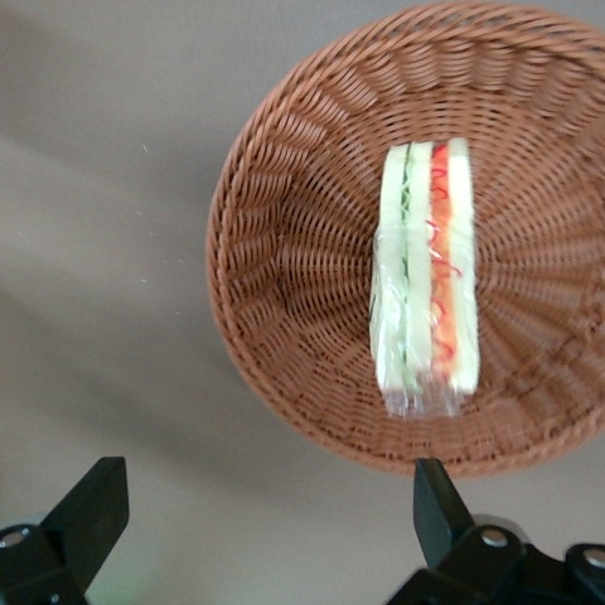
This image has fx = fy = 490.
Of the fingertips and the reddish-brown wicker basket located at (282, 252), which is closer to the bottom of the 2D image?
the fingertips
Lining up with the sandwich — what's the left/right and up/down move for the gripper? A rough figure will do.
right by 7 cm, up by 5 cm
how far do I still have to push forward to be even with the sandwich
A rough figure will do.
~10 cm
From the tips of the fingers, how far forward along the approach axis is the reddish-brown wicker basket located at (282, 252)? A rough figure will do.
~20 cm
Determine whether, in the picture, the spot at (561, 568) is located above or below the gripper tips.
below
